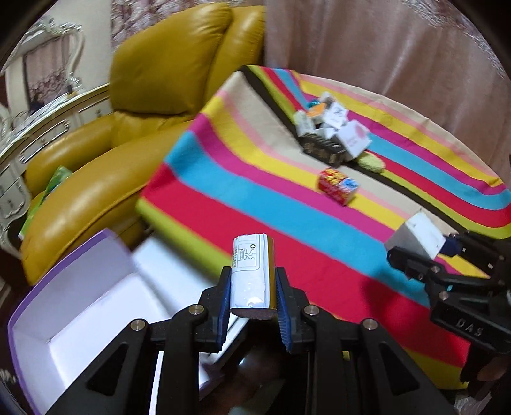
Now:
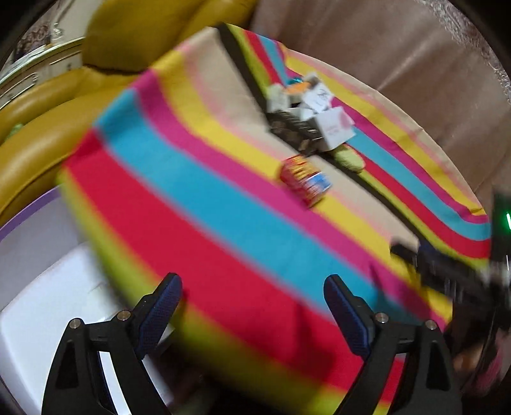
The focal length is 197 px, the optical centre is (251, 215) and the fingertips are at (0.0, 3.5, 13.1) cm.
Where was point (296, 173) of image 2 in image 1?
[330, 181]
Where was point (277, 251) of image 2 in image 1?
[327, 239]
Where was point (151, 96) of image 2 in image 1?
[207, 136]
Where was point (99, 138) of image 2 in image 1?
[172, 171]
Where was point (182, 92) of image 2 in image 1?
[230, 130]
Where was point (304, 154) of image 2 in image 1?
[334, 165]
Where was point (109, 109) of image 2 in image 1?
[174, 148]
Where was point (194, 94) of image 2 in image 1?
[240, 131]
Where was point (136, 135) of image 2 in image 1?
[201, 168]
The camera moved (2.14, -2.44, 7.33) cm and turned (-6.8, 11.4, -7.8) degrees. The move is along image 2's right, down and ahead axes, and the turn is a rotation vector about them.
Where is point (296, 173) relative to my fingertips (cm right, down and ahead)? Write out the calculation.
Match in image 1: (330, 181)
Lens distortion: small
With the camera's turn undone = (330, 181) rotated by (6.8, -11.4, 7.8) degrees = (294, 167)
Parallax in y = 167 - 173 = -6 px, too small to triangulate
Estimated depth ~ 22.3 cm
Right of the camera ~ 5.2 cm
Down from the camera ~ -4.9 cm
Offset = (right, down, depth) - fingertips = (5.2, -4.9, 22.3) - (0.0, 3.5, 13.1) = (5.2, -8.4, 9.2) cm
If I closed now, would that point be between the fingertips? no
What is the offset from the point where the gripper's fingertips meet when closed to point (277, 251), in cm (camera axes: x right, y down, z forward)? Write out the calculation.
Match in image 1: (327, 239)
Lens distortion: small
With the camera's turn undone = (327, 239) rotated by (6.8, -11.4, 7.8) degrees = (282, 222)
Parallax in y = 222 - 251 = -29 px
Pixels from centre = 222 - 215 = 7 px
Depth = (focal length * move down - pixels from centre * move ahead) / parallax = (197 * (-2.44) - 7 * 7.33) / (-29) = (-480.68 - 51.31) / (-29) = -531.99 / (-29) = 18.3 cm
Right of the camera = (x - centre x) * depth / focal length = (277 - 251) * 18.3 / 197 = 2.4 cm
Down from the camera = (y - centre y) * depth / focal length = (251 - 215) * 18.3 / 197 = 3.3 cm
Offset = (right, down, depth) - fingertips = (2.4, 3.3, 18.3) - (0.0, 3.5, 13.1) = (2.4, -0.2, 5.2) cm
If I closed now, would that point be between the fingertips? no
